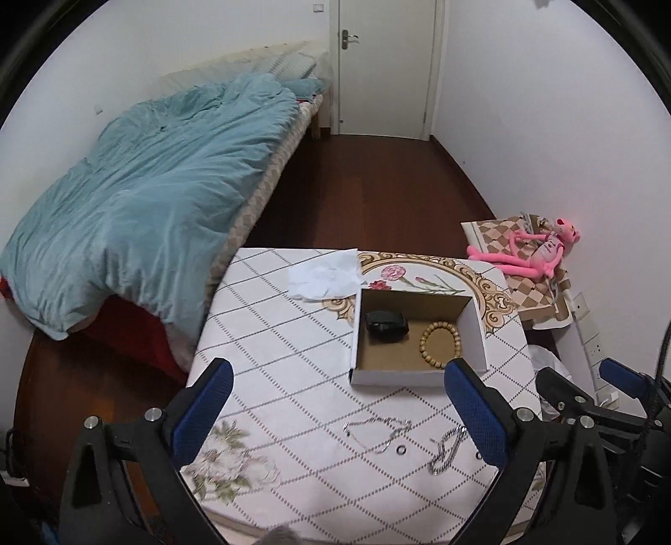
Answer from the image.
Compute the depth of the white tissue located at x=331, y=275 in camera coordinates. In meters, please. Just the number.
0.454
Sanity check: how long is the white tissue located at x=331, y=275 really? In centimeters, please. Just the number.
13.1
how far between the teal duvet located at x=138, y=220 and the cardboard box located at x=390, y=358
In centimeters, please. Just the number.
47.6
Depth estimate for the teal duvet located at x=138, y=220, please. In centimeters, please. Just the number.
33.6
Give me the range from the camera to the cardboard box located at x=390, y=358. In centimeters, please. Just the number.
36.4
